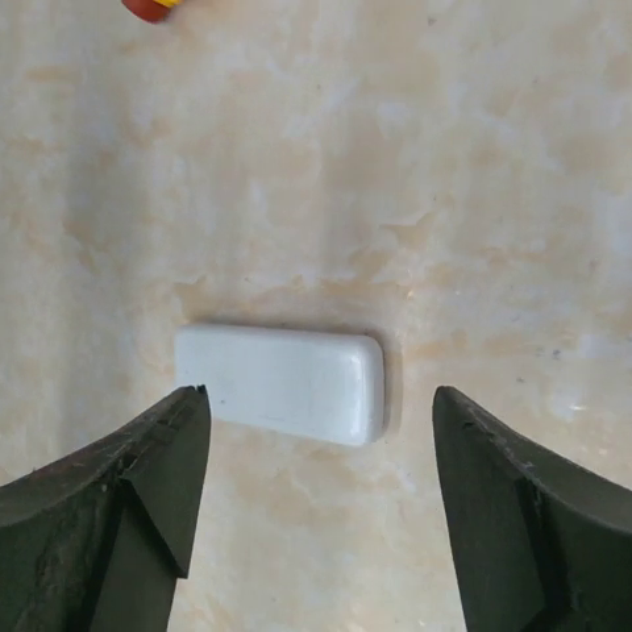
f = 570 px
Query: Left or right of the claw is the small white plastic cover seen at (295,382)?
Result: Left
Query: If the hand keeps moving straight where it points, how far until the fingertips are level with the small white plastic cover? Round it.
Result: 8 centimetres
